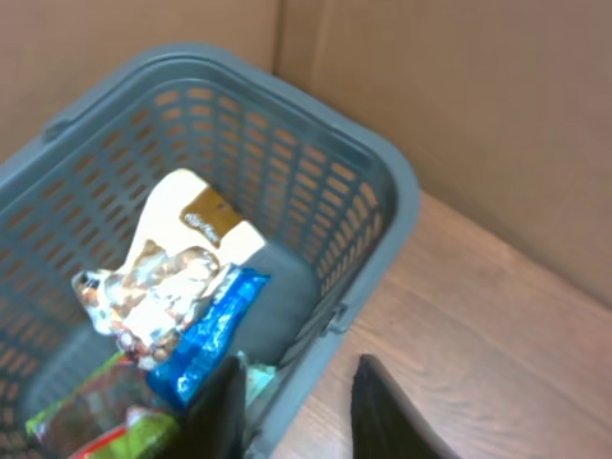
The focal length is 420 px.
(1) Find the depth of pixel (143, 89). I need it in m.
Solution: Roughly 0.369 metres.
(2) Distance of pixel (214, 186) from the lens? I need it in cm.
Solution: It's 55.7 centimetres away.
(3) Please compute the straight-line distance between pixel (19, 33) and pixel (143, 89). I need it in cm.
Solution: It's about 12.6 centimetres.
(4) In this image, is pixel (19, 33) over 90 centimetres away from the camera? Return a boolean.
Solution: false
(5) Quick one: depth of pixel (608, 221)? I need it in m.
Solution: The depth is 0.558 metres.
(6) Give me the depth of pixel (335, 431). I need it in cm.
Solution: The camera is 51.5 centimetres from pixel (335, 431).
